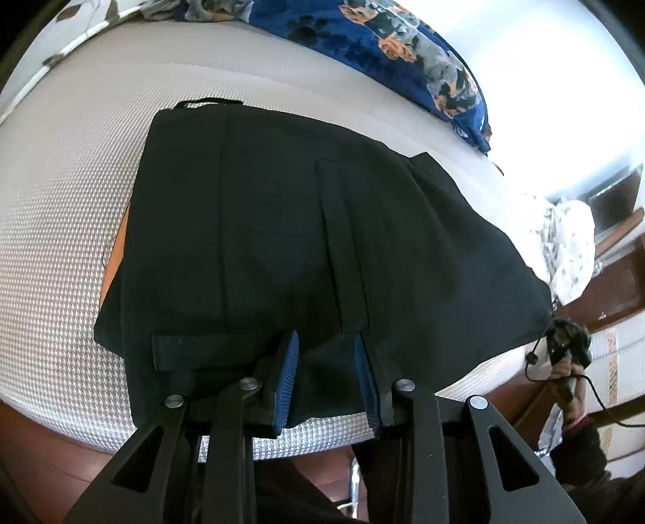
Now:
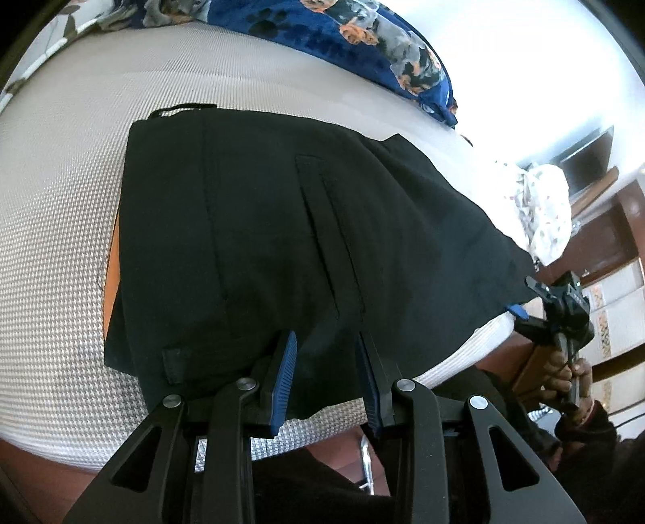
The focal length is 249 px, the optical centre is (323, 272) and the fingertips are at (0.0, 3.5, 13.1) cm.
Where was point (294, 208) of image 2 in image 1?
[308, 212]
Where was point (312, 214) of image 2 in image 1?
[326, 220]
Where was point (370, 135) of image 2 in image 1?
[398, 150]
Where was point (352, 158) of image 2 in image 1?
[376, 169]
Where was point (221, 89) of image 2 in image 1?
[251, 89]
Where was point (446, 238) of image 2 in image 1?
[464, 260]
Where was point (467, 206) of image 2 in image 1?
[489, 231]
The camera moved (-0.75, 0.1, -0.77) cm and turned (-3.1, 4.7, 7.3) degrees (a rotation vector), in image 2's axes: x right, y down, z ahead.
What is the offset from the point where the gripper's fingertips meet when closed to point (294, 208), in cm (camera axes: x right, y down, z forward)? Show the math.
In image 1: (308, 212)
Lens distortion: small
Corrected for the turn = (308, 212) rotated by (3.1, -4.7, -7.3) degrees = (278, 201)
Parallax in x = 278 - 294 = -16 px
Pixels from centre = 278 - 323 = -45 px
Depth = (focal length × move right - pixels from centre × move ahead) / parallax = (249 × (-0.75) - (-45) × (-0.77)) / (-16) = (-186.75 - 34.65) / (-16) = -221.4 / (-16) = 13.8 cm
Right of the camera = (x - centre x) × depth / focal length = (294 - 323) × 13.8 / 249 = -1.6 cm
Down from the camera = (y - centre y) × depth / focal length = (208 - 272) × 13.8 / 249 = -3.5 cm
From the fingertips = (right, down, depth) - fingertips = (-1.6, -3.5, 13.8) - (0.0, 3.5, 13.1) = (-1.6, -7.0, 0.7) cm
Between the fingers? no
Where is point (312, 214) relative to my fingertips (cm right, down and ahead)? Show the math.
In image 1: (326, 220)
Lens distortion: small
Corrected for the turn = (326, 220) rotated by (3.1, -4.7, -7.3) degrees = (298, 207)
Parallax in x = 298 - 312 = -14 px
Pixels from centre = 298 - 323 = -25 px
Depth = (focal length × move right - pixels from centre × move ahead) / parallax = (249 × (-0.75) - (-25) × (-0.77)) / (-14) = (-186.75 - 19.25) / (-14) = -206 / (-14) = 14.7 cm
Right of the camera = (x - centre x) × depth / focal length = (312 - 323) × 14.7 / 249 = -0.6 cm
Down from the camera = (y - centre y) × depth / focal length = (214 - 272) × 14.7 / 249 = -3.4 cm
From the fingertips = (right, down, depth) - fingertips = (-0.6, -3.4, 14.7) - (0.0, 3.5, 13.1) = (-0.6, -6.9, 1.6) cm
Between the fingers? no
